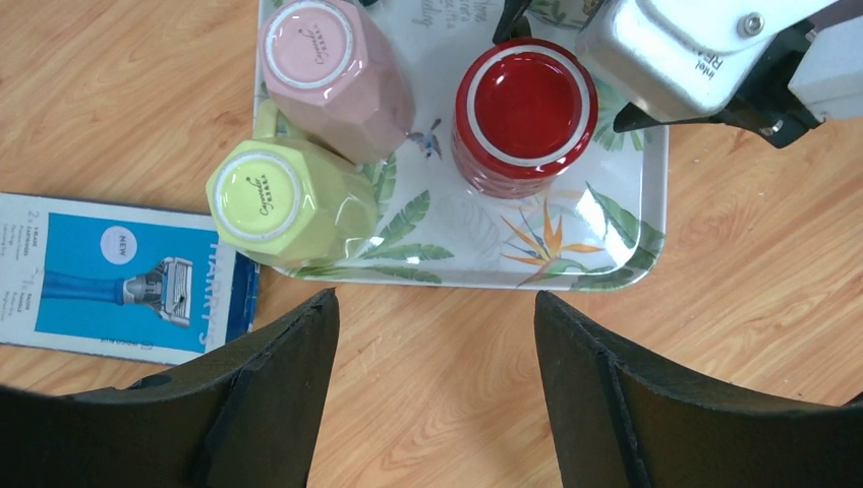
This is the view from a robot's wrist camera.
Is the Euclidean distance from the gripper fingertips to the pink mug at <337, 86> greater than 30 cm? no
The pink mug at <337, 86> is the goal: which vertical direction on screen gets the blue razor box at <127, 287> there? up
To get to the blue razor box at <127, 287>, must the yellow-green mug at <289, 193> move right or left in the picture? left
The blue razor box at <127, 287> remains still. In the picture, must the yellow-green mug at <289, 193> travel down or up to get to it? down
